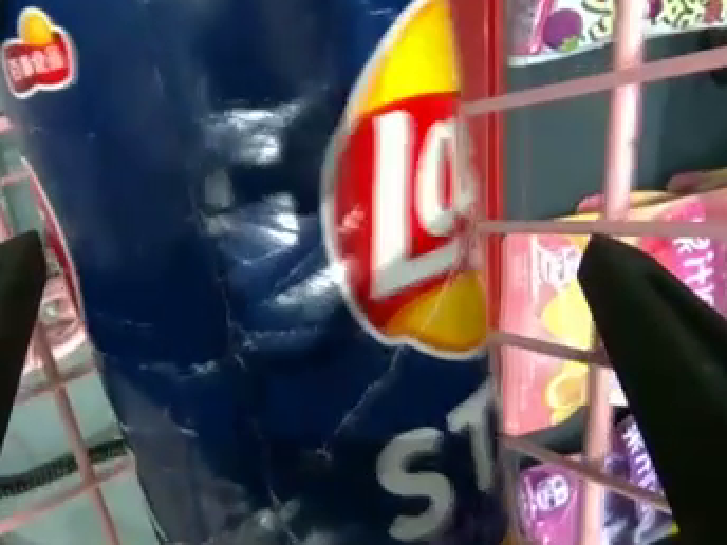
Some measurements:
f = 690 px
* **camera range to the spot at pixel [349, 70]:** 8 cm
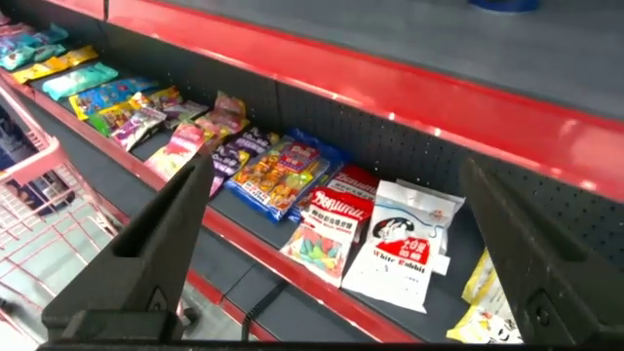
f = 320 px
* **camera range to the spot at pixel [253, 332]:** 92 cm
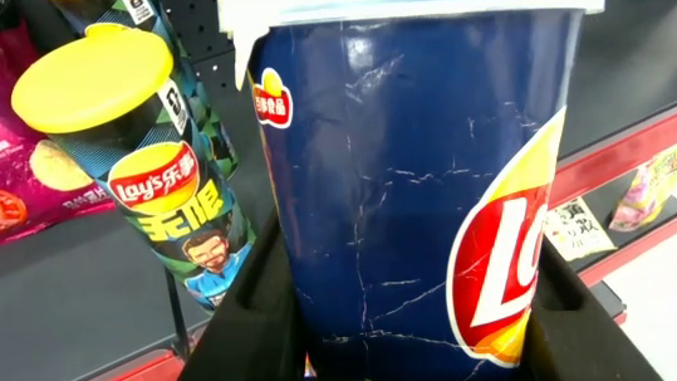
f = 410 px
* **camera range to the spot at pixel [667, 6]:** 53 cm
